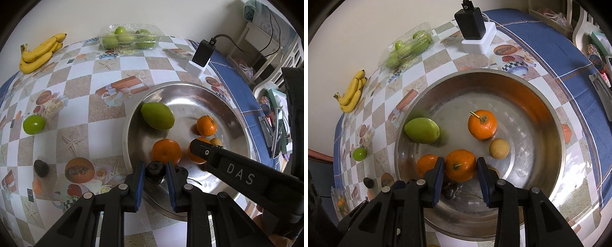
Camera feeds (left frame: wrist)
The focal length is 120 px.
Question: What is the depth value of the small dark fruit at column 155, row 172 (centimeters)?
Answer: 11.7 centimeters

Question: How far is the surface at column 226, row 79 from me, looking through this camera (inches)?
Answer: 12.2 inches

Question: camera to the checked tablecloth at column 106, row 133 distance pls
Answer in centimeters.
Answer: 17.4 centimeters

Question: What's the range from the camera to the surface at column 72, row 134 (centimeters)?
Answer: 16.0 centimeters

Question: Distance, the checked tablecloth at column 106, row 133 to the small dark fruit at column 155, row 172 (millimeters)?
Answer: 103 millimeters

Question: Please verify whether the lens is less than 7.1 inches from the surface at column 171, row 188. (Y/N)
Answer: Y

